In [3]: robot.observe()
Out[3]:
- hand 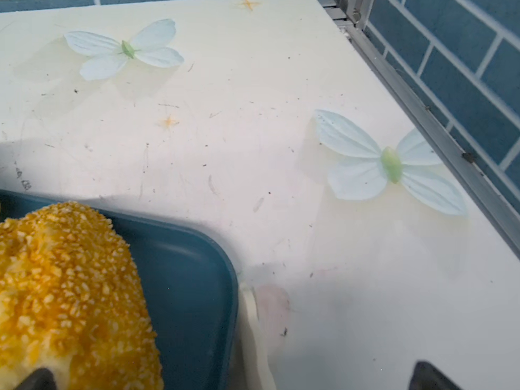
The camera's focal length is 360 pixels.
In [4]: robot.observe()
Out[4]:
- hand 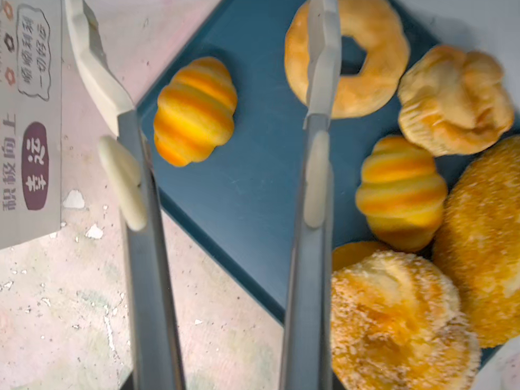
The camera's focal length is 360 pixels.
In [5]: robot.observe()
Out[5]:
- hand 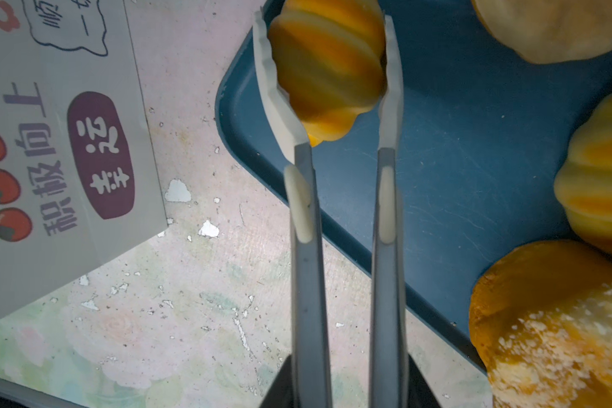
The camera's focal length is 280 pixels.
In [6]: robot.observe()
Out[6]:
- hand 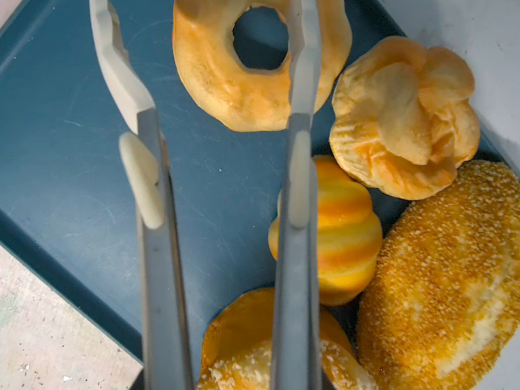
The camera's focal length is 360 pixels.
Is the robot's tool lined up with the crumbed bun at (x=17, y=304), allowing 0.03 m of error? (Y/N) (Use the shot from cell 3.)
N
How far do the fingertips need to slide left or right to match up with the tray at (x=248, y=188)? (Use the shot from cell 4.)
right 0.024 m
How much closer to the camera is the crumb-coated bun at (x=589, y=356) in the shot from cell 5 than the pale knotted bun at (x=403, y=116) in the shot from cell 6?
0.046 m
